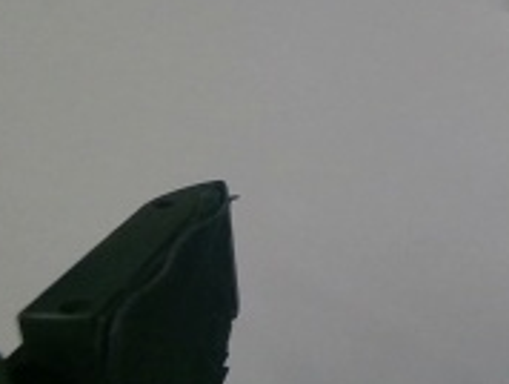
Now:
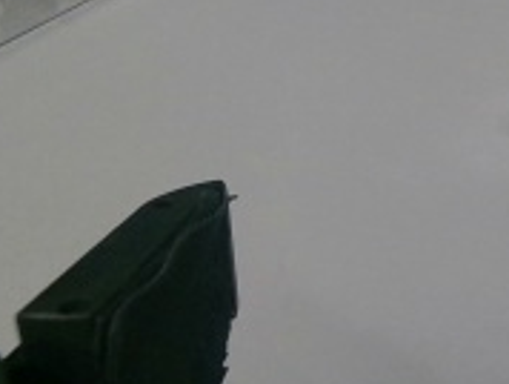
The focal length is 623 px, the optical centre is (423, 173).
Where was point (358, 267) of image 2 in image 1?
[355, 115]
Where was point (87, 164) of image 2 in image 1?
[101, 34]
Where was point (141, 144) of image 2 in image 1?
[152, 18]
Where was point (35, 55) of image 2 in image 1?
out of view
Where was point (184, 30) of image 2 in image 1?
out of view
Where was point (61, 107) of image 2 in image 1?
out of view
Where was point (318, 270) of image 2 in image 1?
[318, 117]
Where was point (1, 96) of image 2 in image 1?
out of view
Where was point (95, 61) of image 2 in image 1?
out of view
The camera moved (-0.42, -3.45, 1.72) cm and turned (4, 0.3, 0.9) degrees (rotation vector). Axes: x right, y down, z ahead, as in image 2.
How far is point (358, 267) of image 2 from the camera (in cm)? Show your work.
Same point in image 1: (355, 115)
Lens distortion: small
With the camera's turn undone = (355, 115) rotated by (-4, -0.3, -0.9) degrees = (351, 160)
Parallax in y = 160 - 267 = -107 px
Pixels from centre = 160 - 173 = -13 px
Depth = (focal length * move down - pixels from centre * move ahead) / parallax = (623 * (-3.45) - (-13) * 1.72) / (-107) = (-2149.35 - (-22.36)) / (-107) = -2126.99 / (-107) = 19.9 cm
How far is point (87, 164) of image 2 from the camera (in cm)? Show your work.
Same point in image 1: (101, 34)
Lens distortion: small
With the camera's turn undone = (101, 34) rotated by (-4, -0.3, -0.9) degrees = (99, 84)
Parallax in y = 84 - 164 = -80 px
Pixels from centre = 84 - 173 = -89 px
Depth = (focal length * move down - pixels from centre * move ahead) / parallax = (623 * (-3.45) - (-89) * 1.72) / (-80) = (-2149.35 - (-153.08)) / (-80) = -1996.27 / (-80) = 25.0 cm
